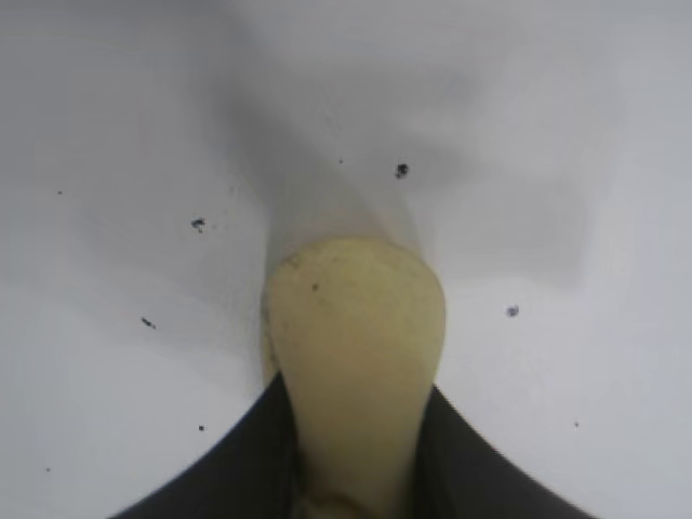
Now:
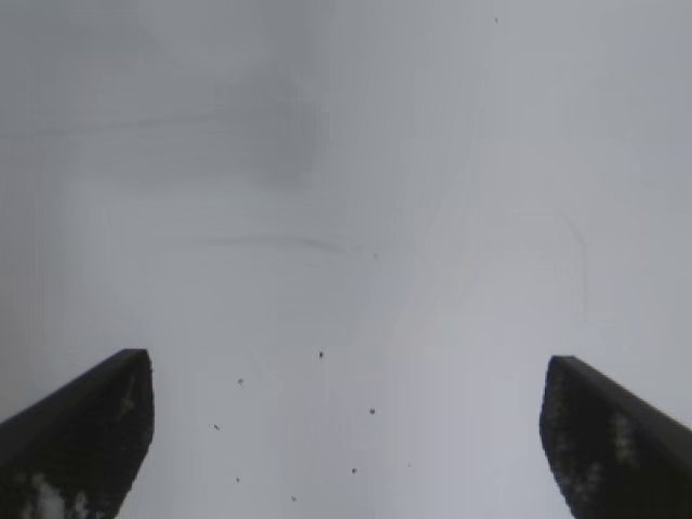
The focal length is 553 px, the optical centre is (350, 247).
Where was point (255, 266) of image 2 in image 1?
out of view
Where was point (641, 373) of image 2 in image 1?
out of view
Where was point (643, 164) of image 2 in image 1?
out of view
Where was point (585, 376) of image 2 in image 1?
on the gripper
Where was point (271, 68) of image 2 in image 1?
out of view
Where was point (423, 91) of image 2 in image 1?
out of view
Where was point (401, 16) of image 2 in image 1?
out of view
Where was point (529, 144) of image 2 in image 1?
out of view
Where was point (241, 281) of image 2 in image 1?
out of view
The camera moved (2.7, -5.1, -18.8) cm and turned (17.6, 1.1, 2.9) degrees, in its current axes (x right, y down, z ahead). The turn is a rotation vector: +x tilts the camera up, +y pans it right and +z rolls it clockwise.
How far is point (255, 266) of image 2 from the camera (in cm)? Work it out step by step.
Match in image 1: out of view, so can't triangulate
Depth by eye ≈ 31.4 cm
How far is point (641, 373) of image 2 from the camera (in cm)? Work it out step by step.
Match in image 1: out of view, so can't triangulate
Depth by eye ≈ 31.7 cm
